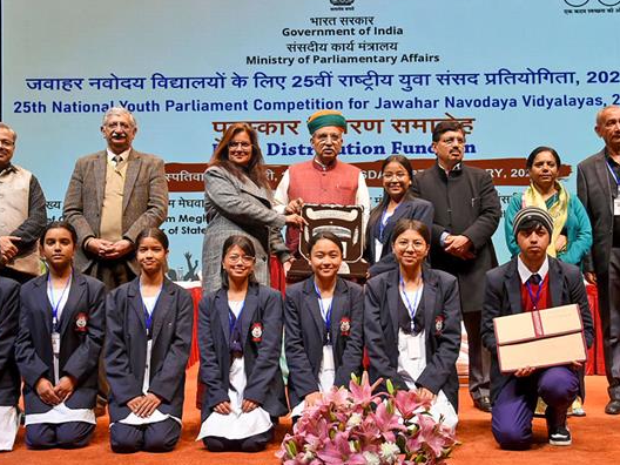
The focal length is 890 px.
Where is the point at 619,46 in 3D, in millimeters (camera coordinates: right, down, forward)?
(2489, -1497, 7150)

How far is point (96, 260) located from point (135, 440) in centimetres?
102

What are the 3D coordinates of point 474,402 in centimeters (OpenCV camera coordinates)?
(85, 87, 454)

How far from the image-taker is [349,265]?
13.9 ft

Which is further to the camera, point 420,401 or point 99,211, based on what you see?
point 99,211

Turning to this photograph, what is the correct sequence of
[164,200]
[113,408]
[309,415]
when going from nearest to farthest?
[309,415], [113,408], [164,200]

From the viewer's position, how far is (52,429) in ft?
12.2

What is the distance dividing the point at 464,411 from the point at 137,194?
194cm

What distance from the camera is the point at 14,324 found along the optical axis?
390 centimetres

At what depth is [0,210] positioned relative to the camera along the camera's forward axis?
4299 mm

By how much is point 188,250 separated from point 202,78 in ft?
4.75

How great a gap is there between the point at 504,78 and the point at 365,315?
3.99 m

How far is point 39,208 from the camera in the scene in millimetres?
4367

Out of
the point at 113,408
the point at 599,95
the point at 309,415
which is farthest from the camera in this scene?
the point at 599,95

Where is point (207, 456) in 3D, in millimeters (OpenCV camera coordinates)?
(-406, 884, 3515)

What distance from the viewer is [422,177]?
4.54 meters

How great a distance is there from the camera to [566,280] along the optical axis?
12.4 feet

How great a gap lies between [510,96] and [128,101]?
3.17 meters

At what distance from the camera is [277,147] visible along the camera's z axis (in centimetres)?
747

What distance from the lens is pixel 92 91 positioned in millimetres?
7566

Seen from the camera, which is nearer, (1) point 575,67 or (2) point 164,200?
(2) point 164,200

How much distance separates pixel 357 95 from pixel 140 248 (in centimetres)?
380

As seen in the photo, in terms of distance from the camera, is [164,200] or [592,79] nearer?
[164,200]
